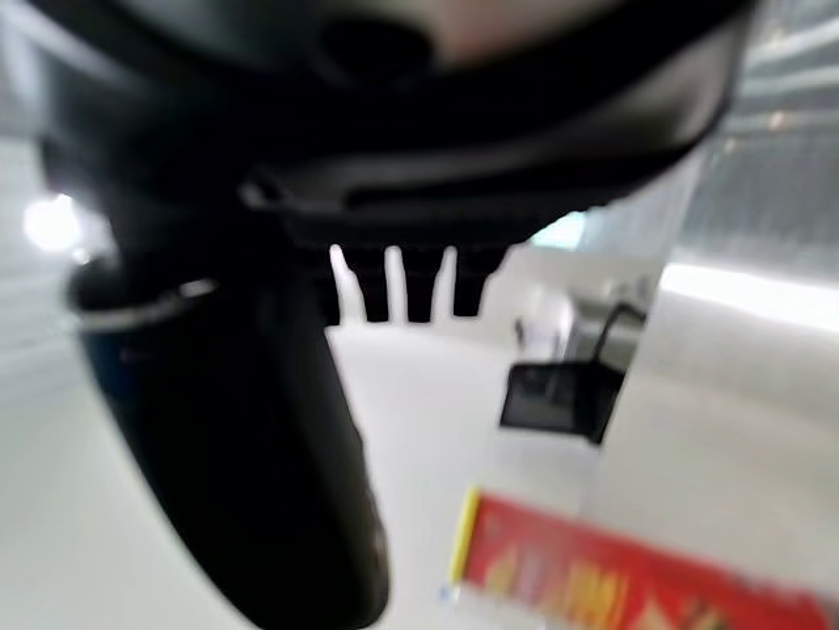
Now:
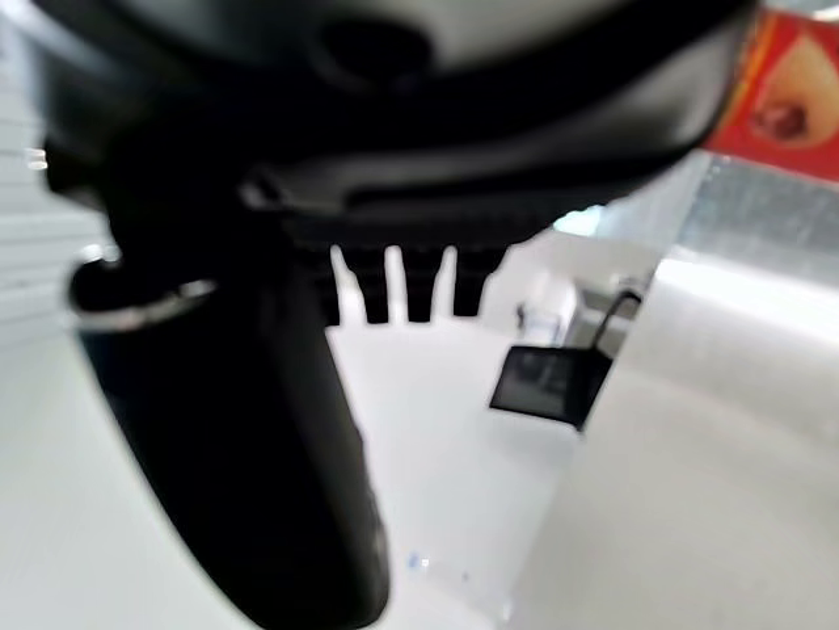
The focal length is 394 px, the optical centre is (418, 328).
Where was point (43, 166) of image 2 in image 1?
on the gripper
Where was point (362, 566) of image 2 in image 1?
on the gripper
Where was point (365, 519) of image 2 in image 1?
on the gripper
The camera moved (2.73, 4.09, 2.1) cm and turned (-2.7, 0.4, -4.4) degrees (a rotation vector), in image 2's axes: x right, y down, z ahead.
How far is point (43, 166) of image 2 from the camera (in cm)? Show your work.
In image 1: it moves with the camera, so can't triangulate
Depth ≈ 5.8 cm
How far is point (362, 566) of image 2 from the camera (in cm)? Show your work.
In image 1: it moves with the camera, so can't triangulate
Depth ≈ 6.8 cm
